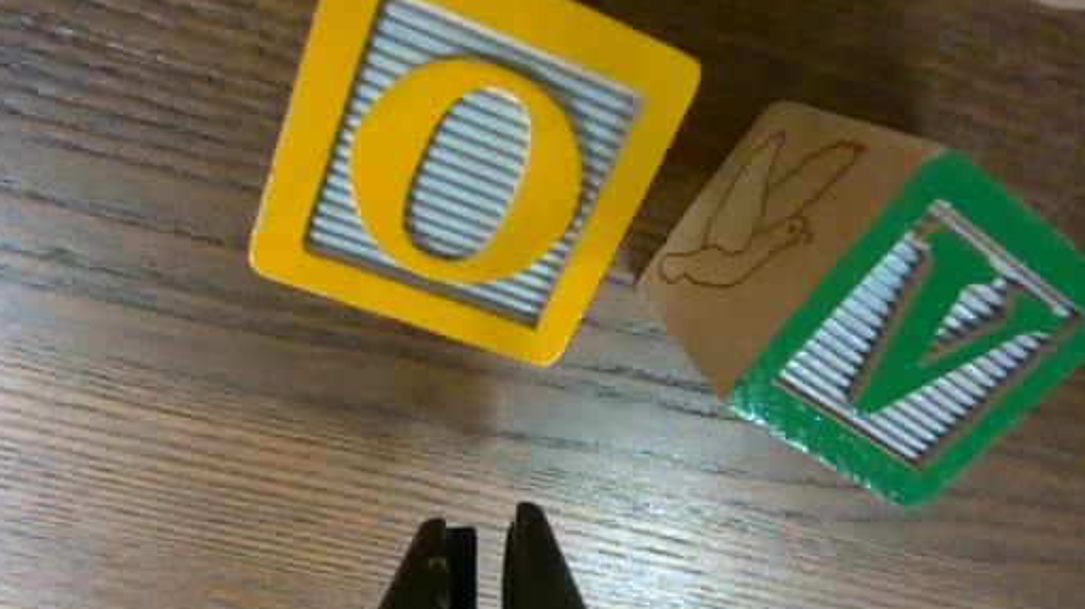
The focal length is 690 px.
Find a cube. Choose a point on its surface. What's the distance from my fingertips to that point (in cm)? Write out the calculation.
Where the fingertips would meet: at (456, 555), depth: about 9.5 cm
Cube: at (880, 306), depth: about 6.5 cm
Ahead = object depth - fingertip depth = 6.5 - 9.5 = -3.0 cm
Right of the fingertips: about 4.1 cm
Down from the fingertips: about -3.4 cm
Total distance = sqrt(ahead^2 + right^2 + down^2) = sqrt((-3.0)^2 + 4.1^2 + (-3.4)^2) = 6.1 cm
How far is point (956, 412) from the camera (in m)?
0.071
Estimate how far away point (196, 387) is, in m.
0.099
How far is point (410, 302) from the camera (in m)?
0.063
